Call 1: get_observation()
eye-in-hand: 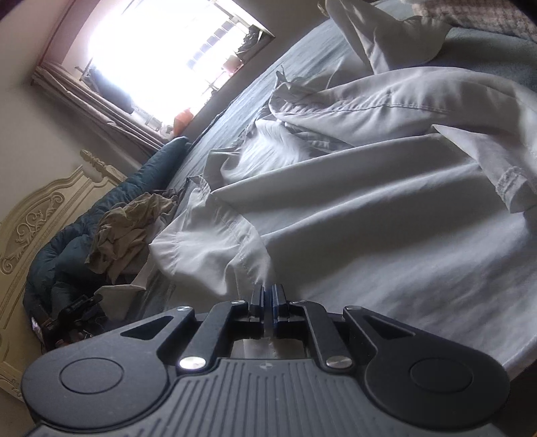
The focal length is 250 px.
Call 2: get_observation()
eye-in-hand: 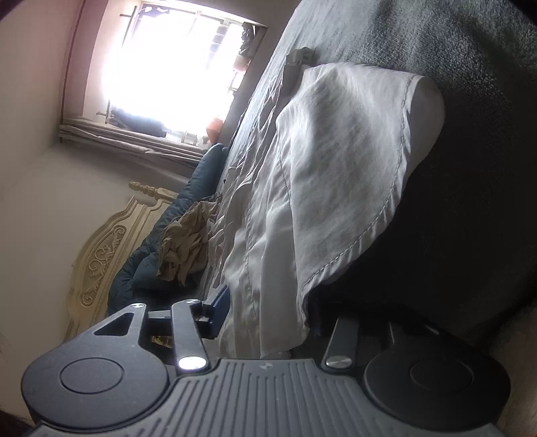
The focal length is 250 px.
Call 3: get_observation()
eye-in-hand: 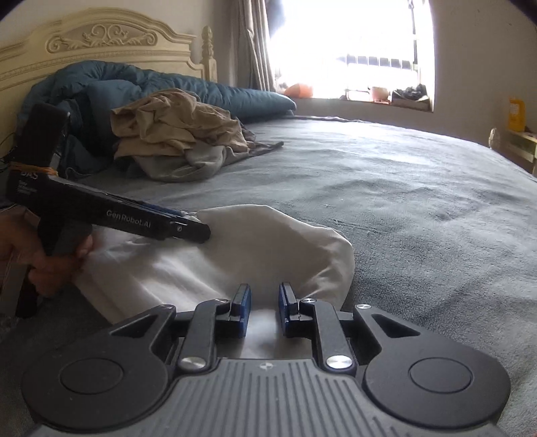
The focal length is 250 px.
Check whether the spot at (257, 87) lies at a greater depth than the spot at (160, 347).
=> yes
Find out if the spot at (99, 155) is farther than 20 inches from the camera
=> yes
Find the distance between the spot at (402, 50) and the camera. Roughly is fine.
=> 73 inches
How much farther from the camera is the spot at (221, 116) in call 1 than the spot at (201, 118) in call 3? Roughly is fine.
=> 32 inches
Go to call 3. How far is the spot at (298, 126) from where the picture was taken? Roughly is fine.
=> 39 inches
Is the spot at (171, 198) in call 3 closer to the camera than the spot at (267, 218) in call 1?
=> no
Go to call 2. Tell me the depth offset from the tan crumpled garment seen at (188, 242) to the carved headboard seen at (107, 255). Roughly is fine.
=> 26 inches
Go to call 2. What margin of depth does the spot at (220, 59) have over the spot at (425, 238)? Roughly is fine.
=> 90 inches
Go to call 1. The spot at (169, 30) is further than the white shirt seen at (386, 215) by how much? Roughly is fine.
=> 71 inches
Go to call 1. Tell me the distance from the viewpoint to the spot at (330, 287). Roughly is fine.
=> 5 inches
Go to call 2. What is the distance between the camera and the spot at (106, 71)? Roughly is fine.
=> 80 inches
